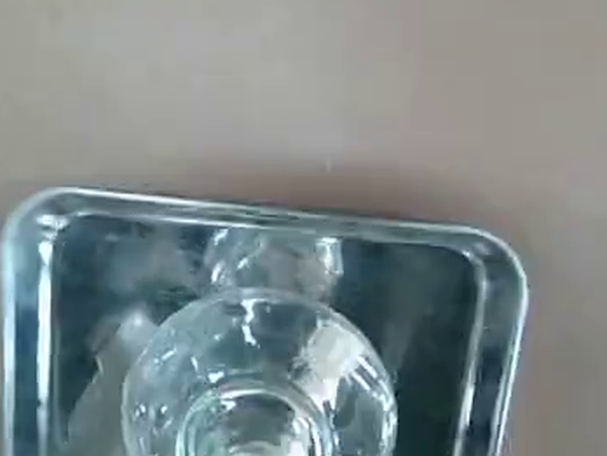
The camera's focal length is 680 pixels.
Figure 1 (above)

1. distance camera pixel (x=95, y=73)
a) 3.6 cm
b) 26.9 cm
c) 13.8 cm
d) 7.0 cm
b
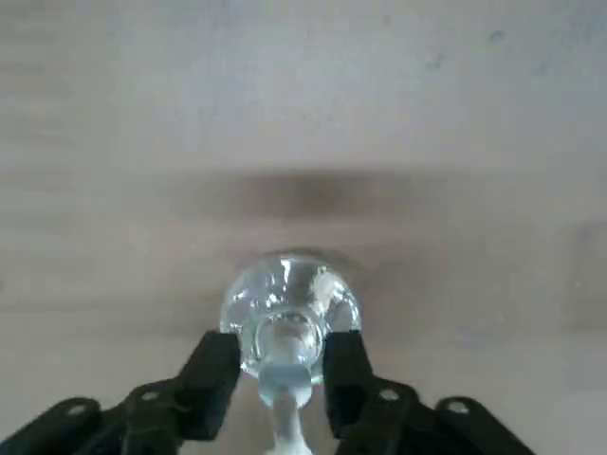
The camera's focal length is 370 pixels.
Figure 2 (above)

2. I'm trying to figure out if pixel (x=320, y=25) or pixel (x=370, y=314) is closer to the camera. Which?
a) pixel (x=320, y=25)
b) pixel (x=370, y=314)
a
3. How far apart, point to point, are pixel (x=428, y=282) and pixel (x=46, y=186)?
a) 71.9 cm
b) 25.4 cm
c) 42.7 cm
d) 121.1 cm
b
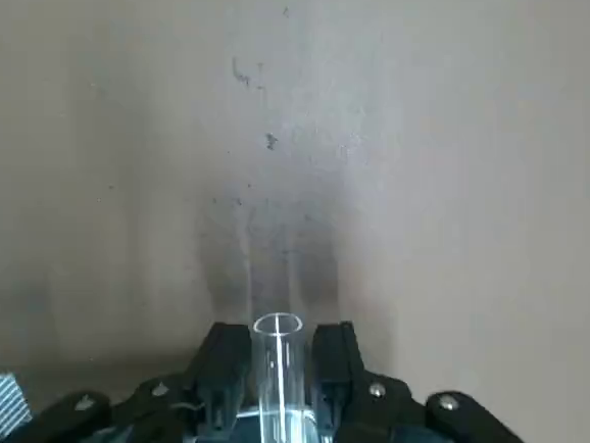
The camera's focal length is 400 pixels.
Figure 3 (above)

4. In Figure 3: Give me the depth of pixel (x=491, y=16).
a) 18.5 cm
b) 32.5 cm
a
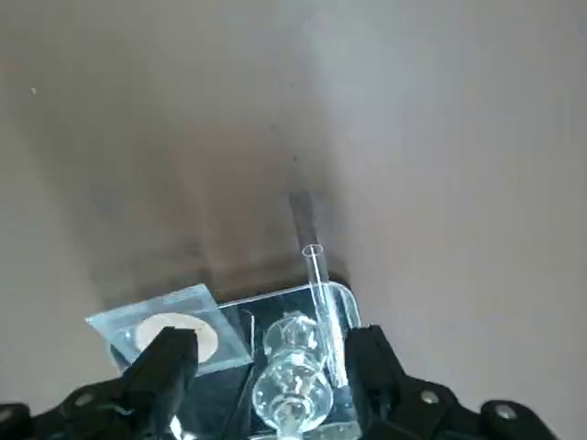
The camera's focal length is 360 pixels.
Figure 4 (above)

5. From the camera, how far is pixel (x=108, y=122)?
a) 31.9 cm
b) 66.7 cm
a
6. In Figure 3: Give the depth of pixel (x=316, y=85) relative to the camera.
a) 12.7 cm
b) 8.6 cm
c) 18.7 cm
c
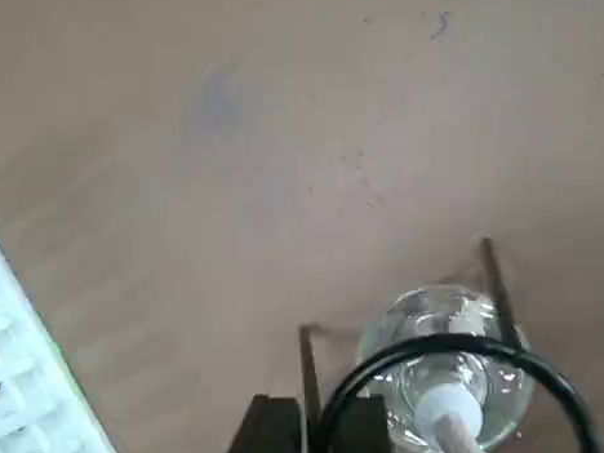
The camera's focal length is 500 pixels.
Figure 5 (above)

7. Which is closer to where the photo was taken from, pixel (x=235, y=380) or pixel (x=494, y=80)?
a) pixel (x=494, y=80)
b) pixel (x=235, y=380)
a
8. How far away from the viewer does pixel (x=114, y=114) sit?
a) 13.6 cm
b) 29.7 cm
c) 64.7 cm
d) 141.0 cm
b
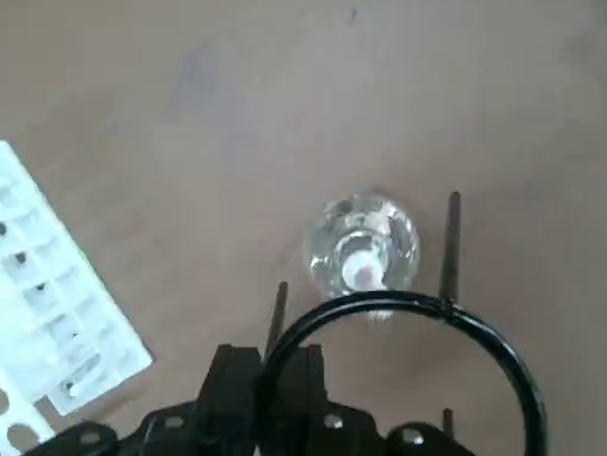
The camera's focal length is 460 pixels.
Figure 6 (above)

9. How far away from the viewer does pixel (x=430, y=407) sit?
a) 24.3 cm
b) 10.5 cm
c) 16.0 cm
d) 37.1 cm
d
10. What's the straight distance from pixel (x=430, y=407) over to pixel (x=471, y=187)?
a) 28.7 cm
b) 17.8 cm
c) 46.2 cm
b
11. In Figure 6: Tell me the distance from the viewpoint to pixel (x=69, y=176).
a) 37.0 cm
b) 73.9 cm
a
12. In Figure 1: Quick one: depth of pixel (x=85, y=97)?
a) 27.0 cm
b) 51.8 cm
a
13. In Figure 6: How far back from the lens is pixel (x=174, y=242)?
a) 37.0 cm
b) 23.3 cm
a
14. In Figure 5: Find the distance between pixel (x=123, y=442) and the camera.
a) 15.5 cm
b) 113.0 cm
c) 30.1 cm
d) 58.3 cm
c
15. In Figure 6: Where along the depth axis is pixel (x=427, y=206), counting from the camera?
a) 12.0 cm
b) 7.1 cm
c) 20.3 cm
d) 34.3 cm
d
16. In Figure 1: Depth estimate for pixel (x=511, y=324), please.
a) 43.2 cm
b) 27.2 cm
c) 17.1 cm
b
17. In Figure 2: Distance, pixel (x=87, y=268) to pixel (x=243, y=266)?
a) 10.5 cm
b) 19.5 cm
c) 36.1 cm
a
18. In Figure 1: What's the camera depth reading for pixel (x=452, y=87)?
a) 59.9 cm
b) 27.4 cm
b
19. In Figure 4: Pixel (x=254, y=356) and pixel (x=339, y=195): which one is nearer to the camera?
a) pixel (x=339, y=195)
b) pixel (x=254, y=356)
a
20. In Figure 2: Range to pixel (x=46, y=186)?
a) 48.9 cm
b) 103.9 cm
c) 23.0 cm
c
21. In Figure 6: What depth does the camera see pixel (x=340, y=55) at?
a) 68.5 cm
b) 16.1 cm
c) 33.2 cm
c
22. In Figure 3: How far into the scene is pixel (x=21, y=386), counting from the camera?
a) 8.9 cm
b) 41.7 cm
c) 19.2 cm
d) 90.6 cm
c
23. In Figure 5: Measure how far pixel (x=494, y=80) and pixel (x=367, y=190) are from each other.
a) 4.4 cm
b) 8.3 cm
b
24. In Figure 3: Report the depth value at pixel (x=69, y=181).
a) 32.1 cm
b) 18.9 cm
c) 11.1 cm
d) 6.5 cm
b
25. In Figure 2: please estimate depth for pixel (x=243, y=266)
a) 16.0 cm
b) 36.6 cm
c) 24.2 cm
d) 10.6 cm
c
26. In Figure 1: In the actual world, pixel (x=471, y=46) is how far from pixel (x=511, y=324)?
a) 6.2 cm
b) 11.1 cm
b
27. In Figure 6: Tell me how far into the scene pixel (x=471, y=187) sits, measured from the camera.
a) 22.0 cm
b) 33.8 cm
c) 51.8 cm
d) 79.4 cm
b
